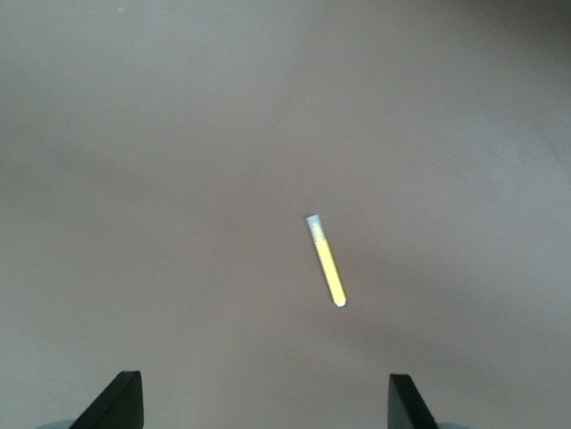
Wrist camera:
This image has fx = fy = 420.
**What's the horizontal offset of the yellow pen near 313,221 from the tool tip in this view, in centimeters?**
Right: 3.5 centimeters

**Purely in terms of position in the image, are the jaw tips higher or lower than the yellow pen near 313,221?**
Lower

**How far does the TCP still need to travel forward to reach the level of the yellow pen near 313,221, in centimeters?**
40.2 centimeters

